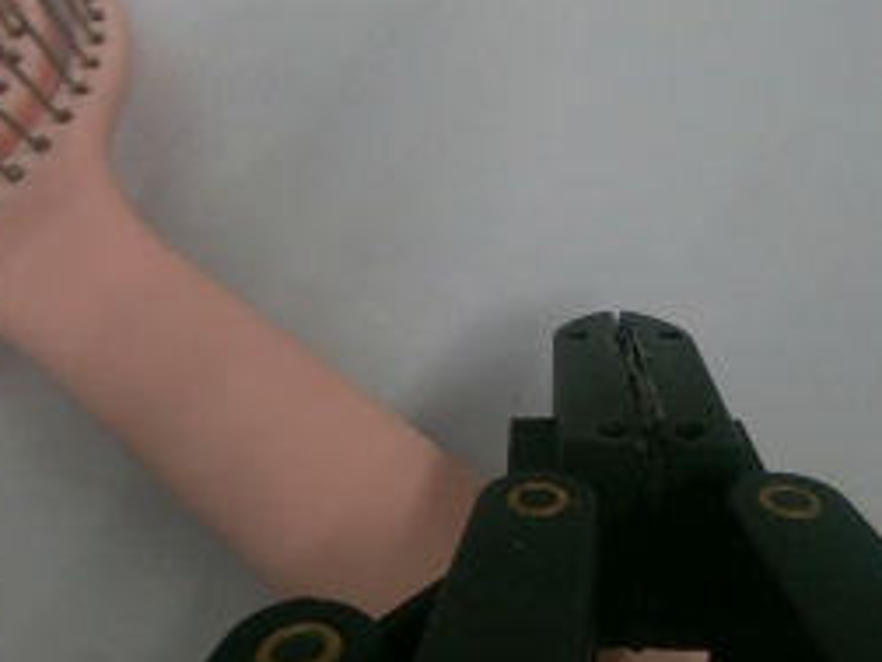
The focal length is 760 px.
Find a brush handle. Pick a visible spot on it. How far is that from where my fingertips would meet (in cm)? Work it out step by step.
Where the fingertips would meet: pixel (614, 380), depth ≈ 11.4 cm
Brush handle: pixel (320, 485), depth ≈ 8.0 cm
Ahead = object depth - fingertip depth = 8.0 - 11.4 = -3.4 cm
Right of the fingertips ≈ -3.4 cm
Down from the fingertips ≈ 0.9 cm
Total distance = sqrt(ahead^2 + right^2 + down^2) = sqrt((-3.4)^2 + (-3.4)^2 + 0.9^2) = 4.9 cm
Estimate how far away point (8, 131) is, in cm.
8.7
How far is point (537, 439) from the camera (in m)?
0.088
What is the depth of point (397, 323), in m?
0.121
